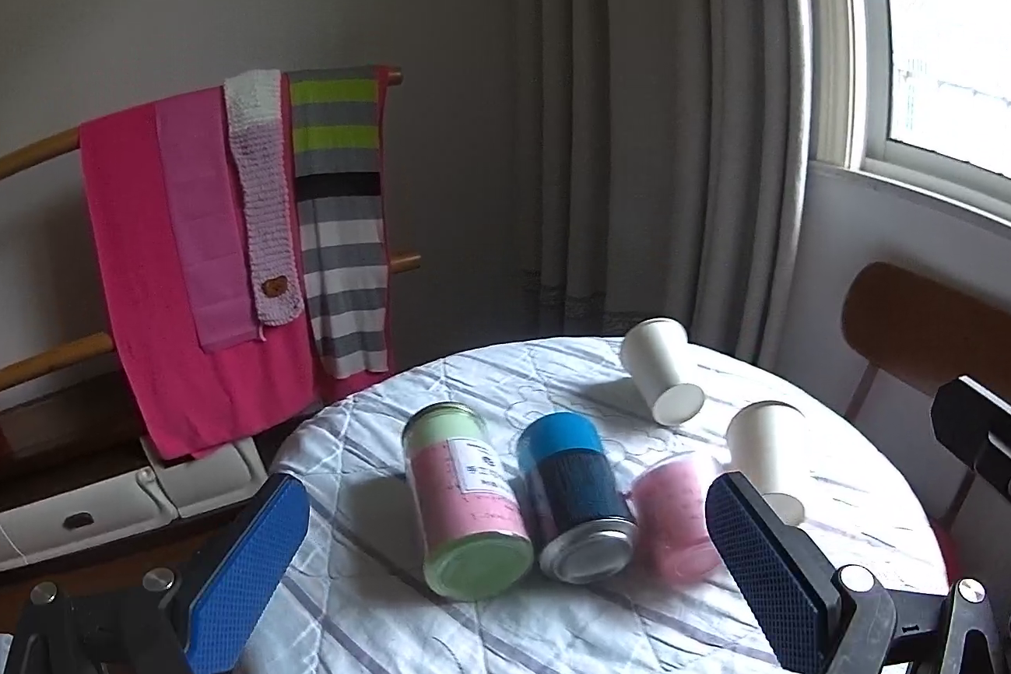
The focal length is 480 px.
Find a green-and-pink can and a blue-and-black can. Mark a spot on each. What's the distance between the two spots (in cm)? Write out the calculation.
Green-and-pink can: pixel (477, 547), depth ~ 24.7 cm
Blue-and-black can: pixel (585, 519), depth ~ 26.1 cm
Offset across the image ~ 6.3 cm
Depth offset = 26.1 - 24.7 = 1.4 cm
Distance = sqrt(offset across the image**2 + depth offset**2) = sqrt(6.3**2 + 1.4**2) = 6.5 cm
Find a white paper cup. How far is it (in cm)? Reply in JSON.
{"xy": [654, 354], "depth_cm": 43.0}
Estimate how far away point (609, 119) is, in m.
1.096
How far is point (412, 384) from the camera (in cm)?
49.7
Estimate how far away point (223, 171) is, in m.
0.848
